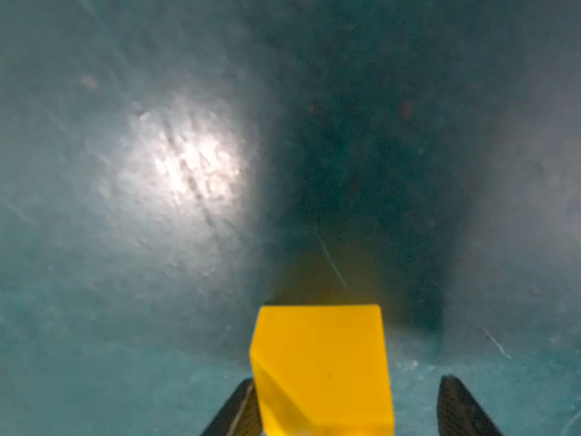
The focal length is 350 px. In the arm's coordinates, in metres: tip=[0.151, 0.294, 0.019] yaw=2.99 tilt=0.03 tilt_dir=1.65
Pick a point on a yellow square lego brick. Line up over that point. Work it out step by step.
Yellow square lego brick: at (324, 383)
Spot straight below the gripper: (343, 402)
Offset right in the image ≈ -0.004 m
Offset up in the image ≈ 0.023 m
Image right, in the arm's axes = (cos(yaw), sin(yaw)) = (cos(2.99), sin(2.99)) = (-0.989, 0.151)
Image up, in the arm's axes = (-sin(yaw), cos(yaw)) = (-0.151, -0.989)
Move = offset right × image right + offset up × image up = -0.004 × (-0.989, 0.151) + 0.023 × (-0.151, -0.989) = (0.000, -0.023) m
Target = tip + move = (0.151, 0.294) + (0.000, -0.023) = (0.151, 0.271) m
Length of the move = √(0.000² + (-0.023)²) = 0.023 m
Lined up before the move (within 0.02 m)? 0.023 ≥ 0.02, so no
